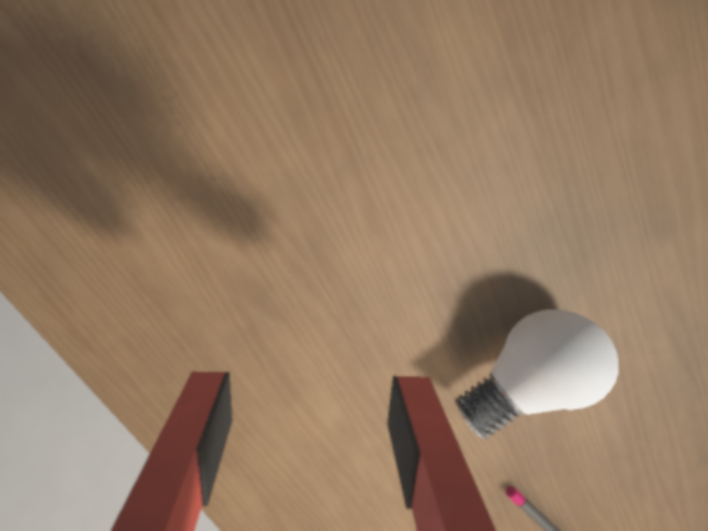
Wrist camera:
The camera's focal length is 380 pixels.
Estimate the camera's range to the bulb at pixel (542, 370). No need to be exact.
7in
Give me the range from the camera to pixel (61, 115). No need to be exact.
7in
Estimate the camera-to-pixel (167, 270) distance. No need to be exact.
8in
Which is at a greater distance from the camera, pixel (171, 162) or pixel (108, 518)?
Pixel (108, 518)
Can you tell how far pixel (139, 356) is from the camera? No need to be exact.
8in
